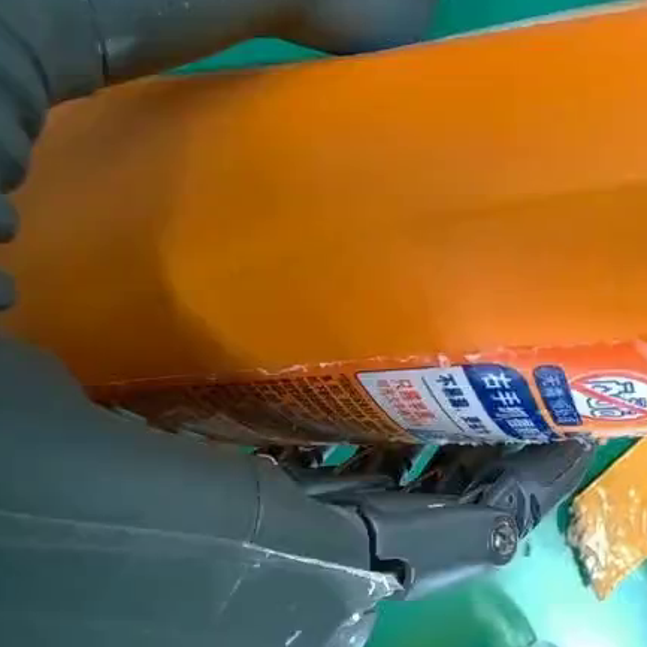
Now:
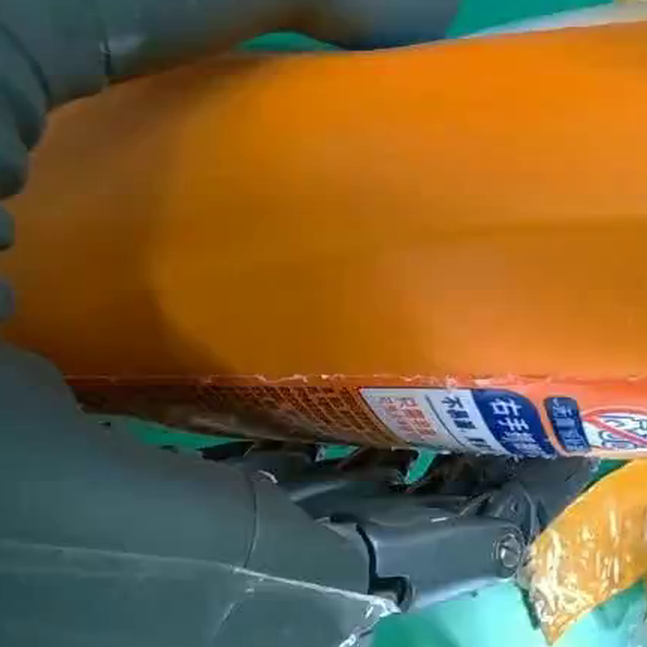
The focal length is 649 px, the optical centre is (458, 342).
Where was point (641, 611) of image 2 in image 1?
out of view
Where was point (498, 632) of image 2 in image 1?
[550, 590]
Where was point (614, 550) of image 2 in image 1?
out of view
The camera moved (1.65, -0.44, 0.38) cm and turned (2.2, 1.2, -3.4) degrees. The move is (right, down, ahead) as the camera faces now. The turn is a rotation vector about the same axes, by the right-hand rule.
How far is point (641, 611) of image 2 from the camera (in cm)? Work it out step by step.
Same point in image 1: out of view, so can't triangulate
Depth by eye ~ 52.8 cm
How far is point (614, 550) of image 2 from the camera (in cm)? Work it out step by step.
Same point in image 1: out of view, so can't triangulate
Depth by eye ~ 45.0 cm
